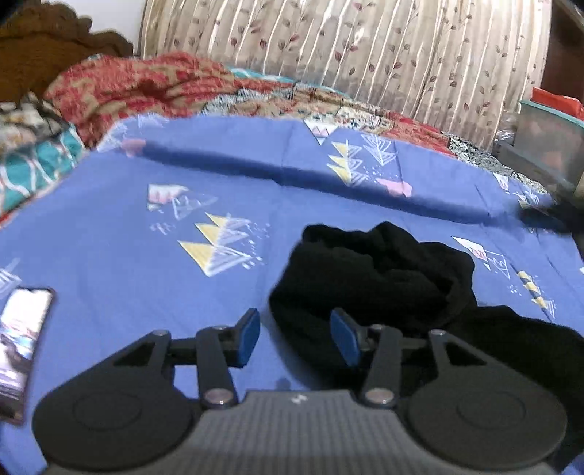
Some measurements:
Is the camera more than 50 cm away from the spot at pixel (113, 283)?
No.
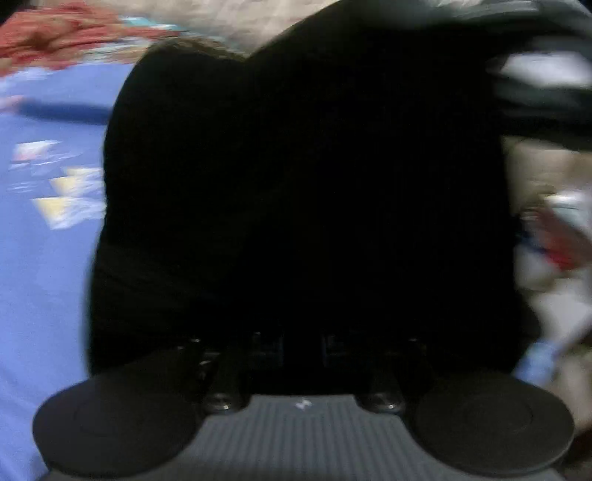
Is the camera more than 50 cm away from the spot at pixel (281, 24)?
Yes.
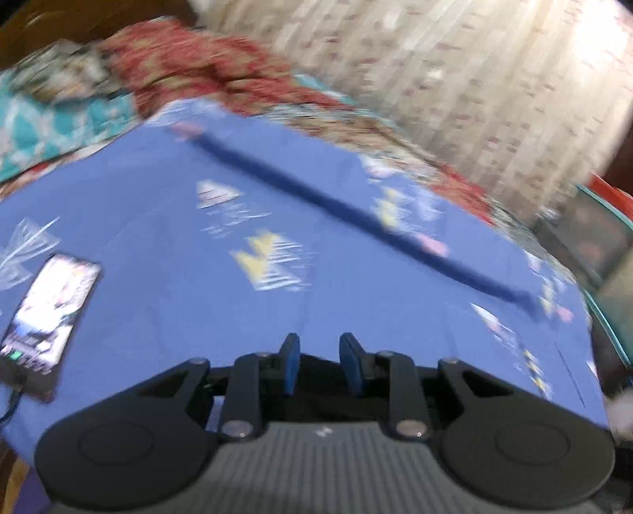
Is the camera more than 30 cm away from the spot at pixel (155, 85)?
Yes.
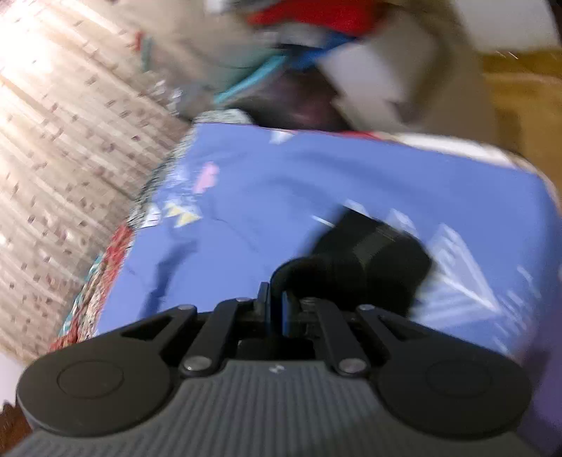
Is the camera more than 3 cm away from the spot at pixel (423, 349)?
Yes.
